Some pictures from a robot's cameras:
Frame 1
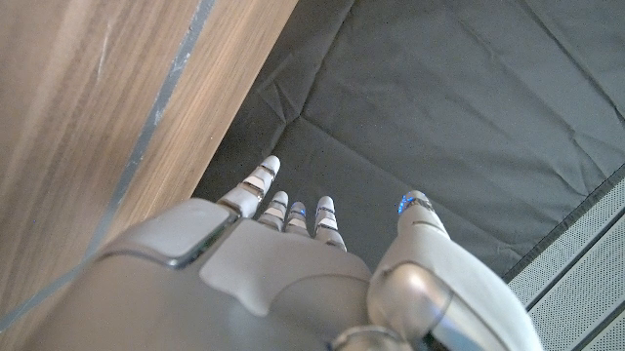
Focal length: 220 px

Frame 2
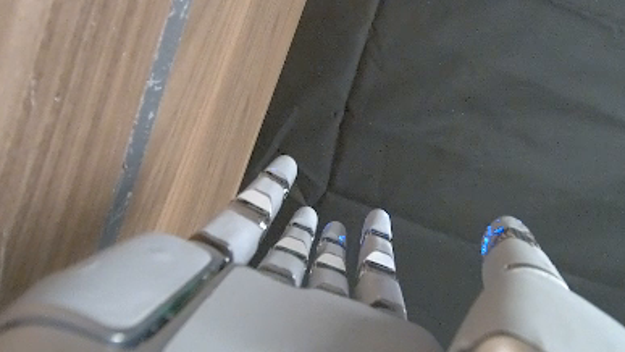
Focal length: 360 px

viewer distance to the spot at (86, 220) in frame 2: 19.7 centimetres.
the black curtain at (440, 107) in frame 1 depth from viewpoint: 46.6 centimetres.
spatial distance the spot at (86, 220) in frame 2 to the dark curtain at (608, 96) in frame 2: 55.7 centimetres.
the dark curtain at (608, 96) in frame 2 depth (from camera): 42.7 centimetres.
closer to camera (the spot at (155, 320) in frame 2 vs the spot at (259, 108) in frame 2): The spot at (155, 320) in frame 2.
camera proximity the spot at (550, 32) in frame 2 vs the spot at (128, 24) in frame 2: The spot at (128, 24) in frame 2.
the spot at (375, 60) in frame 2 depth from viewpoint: 45.2 centimetres.
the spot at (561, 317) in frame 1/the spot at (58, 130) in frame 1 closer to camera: The spot at (58, 130) in frame 1.
